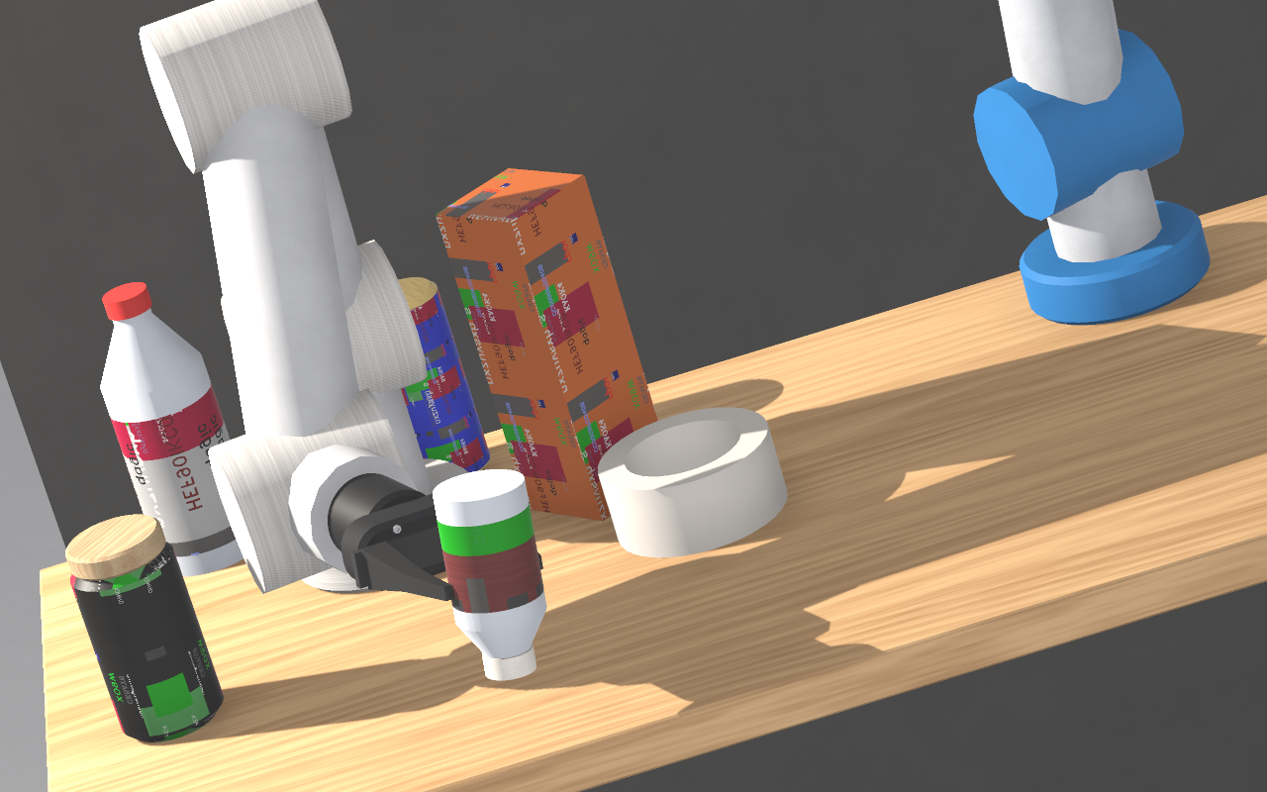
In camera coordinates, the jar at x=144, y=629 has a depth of 3.3 meters.
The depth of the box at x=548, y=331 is 3.4 meters.
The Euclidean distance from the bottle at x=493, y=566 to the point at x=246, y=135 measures 0.4 meters.
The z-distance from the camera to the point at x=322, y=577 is 3.4 meters.
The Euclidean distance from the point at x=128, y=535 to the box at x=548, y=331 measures 0.3 meters.
